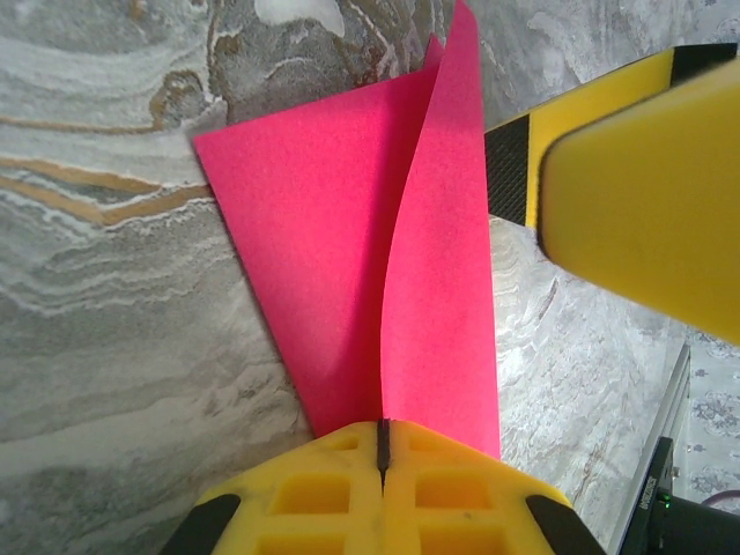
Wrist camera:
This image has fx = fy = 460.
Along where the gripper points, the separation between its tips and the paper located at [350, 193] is 2 centimetres.
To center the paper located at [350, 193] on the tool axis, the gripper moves 1 centimetre to the left and 5 centimetres up.
